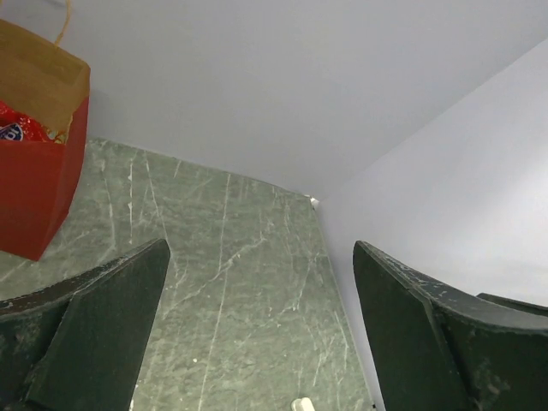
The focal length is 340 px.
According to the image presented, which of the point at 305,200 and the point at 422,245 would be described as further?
the point at 305,200

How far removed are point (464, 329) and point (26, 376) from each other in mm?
88

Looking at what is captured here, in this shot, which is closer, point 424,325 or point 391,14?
point 424,325

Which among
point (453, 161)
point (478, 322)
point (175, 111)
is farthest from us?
point (453, 161)

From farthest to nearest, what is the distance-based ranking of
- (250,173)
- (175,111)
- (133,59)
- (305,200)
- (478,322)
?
(305,200)
(250,173)
(175,111)
(133,59)
(478,322)

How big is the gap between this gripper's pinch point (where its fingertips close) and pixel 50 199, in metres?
0.41

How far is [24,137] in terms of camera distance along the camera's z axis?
49.2 cm

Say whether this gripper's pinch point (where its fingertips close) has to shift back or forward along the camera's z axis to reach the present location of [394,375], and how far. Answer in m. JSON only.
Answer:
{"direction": "back", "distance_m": 0.051}

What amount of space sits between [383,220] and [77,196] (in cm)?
77.3

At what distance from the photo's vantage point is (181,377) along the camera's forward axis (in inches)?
23.24

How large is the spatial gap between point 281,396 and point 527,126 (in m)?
0.80

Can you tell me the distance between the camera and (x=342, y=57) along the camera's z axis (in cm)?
68.9

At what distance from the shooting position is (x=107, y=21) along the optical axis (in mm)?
541

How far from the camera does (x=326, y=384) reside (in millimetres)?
788

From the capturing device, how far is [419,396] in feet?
0.28

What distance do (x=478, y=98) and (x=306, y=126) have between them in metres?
0.43

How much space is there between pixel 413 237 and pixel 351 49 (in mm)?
505

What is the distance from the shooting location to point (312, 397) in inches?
29.27

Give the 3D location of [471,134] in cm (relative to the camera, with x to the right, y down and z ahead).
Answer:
(49.3, -18.4, 82.6)

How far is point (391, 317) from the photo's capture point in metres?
0.10

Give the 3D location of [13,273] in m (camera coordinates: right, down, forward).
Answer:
(-0.402, 0.102, 0.512)

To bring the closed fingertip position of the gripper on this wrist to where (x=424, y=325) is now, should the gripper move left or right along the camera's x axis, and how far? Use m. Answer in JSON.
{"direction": "right", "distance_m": 0.035}

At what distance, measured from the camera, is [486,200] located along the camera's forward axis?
2.532 ft

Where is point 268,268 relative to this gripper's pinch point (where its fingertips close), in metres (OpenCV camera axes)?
(-0.013, 0.137, 0.712)

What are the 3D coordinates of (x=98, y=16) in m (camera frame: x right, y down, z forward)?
(-0.281, -0.307, 0.532)

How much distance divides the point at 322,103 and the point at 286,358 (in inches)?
23.35

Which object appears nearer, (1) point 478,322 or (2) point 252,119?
(1) point 478,322
